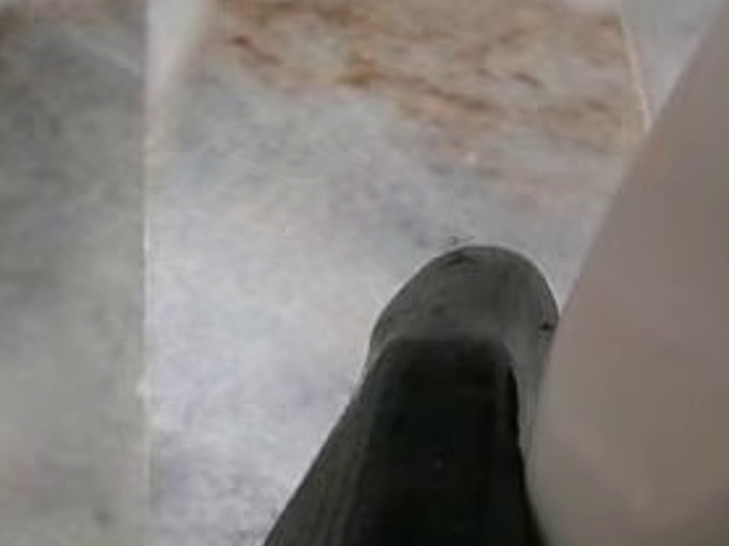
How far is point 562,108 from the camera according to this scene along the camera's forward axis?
672mm

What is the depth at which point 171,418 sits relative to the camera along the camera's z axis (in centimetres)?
67.9

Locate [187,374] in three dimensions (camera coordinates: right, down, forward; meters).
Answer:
(-0.107, 0.062, 0.681)

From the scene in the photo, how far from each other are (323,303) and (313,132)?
11.0 cm

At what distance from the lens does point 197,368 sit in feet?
2.23

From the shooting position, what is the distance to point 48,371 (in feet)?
2.27

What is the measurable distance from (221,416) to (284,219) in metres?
0.13

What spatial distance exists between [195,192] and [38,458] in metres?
0.19

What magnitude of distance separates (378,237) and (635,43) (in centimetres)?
20.9

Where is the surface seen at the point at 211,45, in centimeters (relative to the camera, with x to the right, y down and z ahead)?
(-9.7, -14.7, 70.6)

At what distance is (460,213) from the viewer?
26.53 inches

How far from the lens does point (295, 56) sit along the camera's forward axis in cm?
69.9

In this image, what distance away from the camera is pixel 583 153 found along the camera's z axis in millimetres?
667

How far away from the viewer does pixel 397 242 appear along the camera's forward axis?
677mm

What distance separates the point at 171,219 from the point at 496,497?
0.65 m

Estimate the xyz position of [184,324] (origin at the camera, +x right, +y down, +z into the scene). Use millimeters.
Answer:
(-110, 32, 685)

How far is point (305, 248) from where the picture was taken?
683 mm
